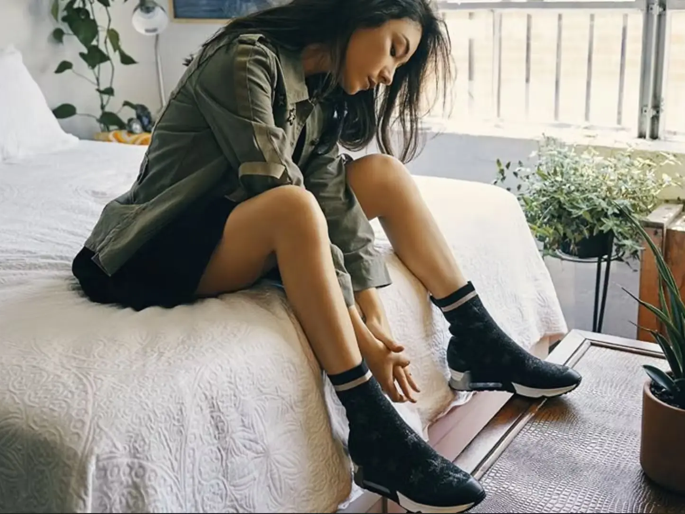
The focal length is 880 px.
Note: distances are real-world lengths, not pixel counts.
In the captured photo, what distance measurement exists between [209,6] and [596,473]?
243cm

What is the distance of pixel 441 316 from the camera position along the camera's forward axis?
1.66 meters

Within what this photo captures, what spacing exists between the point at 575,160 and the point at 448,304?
100 cm

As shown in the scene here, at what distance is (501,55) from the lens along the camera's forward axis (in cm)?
288

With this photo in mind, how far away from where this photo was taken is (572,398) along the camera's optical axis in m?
1.70

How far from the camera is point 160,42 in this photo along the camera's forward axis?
3.47 m

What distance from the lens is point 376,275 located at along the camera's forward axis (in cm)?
150

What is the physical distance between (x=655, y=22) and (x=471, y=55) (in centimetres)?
64

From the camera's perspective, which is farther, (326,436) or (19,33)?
(19,33)

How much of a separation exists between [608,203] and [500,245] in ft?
2.02

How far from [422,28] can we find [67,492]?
1030 millimetres

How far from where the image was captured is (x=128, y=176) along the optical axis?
230 cm

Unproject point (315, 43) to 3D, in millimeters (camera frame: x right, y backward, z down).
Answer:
(-48, -1588, -385)

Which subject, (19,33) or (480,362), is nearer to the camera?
(480,362)

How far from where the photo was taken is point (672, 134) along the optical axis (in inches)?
103

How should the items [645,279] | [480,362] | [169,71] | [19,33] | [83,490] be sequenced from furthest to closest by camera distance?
[169,71], [19,33], [645,279], [480,362], [83,490]

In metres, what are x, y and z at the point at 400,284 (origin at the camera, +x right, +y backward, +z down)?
(0.11, -1.59, 0.05)

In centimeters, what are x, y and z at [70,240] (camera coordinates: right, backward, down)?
(-55, -177, -3)

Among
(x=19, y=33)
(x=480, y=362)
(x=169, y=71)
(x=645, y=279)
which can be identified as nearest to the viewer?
(x=480, y=362)

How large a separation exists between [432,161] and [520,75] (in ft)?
1.30

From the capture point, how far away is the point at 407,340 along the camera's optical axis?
1560 mm

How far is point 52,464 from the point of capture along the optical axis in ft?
3.42

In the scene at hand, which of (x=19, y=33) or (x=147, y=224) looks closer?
(x=147, y=224)
